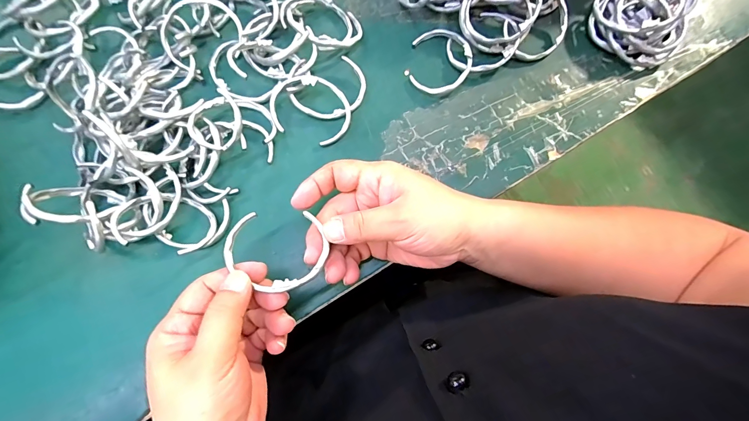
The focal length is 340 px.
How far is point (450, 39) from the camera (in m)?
0.297
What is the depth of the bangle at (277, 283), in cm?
22.1
